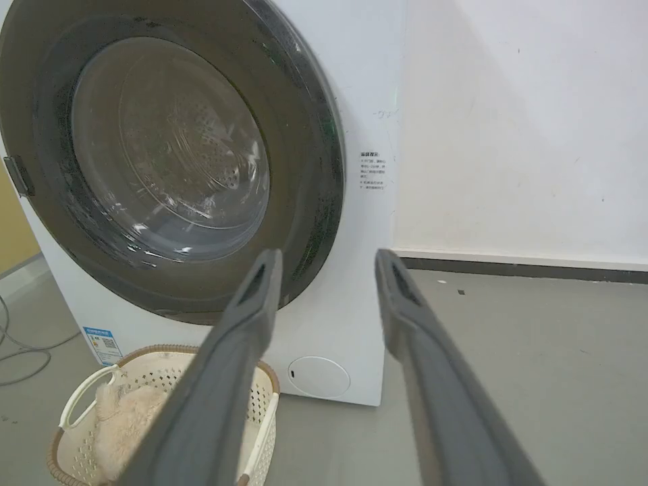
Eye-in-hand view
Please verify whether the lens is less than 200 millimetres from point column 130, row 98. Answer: no
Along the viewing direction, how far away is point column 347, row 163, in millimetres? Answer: Maybe 400 millimetres.
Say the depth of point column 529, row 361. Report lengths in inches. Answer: Estimated at 28.5 inches.
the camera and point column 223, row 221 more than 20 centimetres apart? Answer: yes
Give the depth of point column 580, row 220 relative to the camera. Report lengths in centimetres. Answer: Maybe 87.9 centimetres.
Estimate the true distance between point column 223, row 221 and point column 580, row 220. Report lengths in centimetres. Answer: My estimate is 92.6 centimetres.
